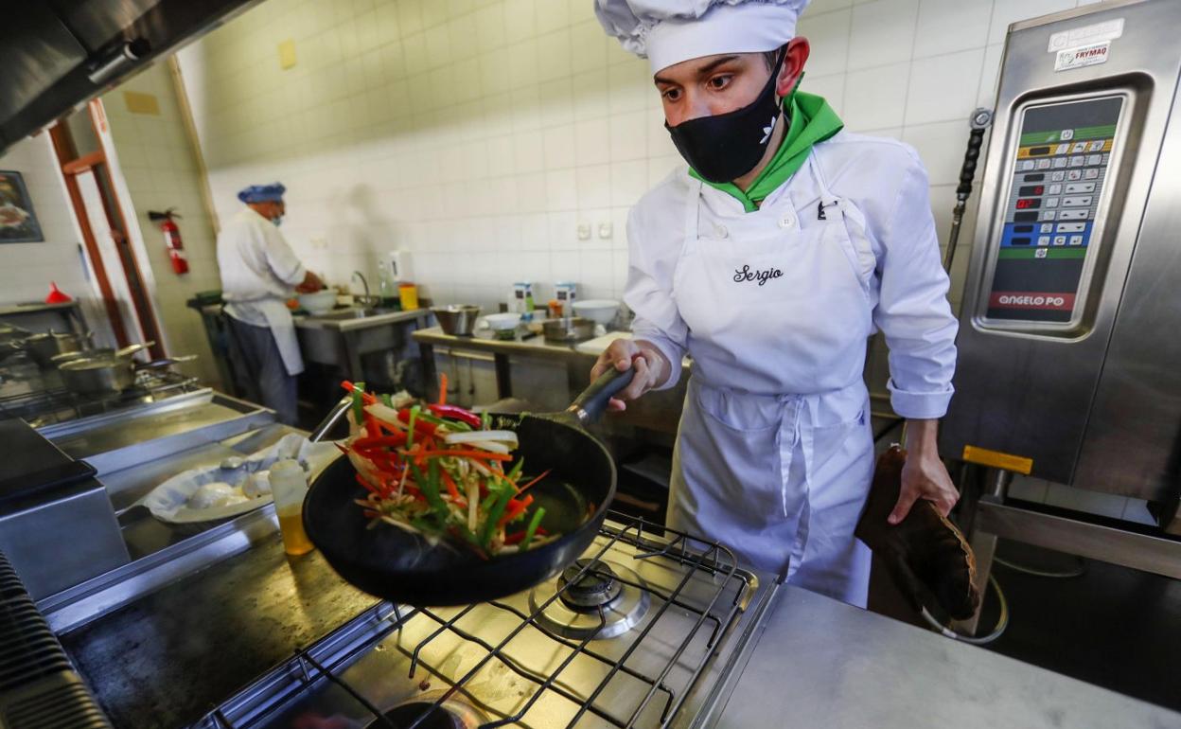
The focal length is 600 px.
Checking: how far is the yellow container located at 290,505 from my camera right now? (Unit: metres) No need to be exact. 0.92
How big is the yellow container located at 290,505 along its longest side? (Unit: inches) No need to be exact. 6
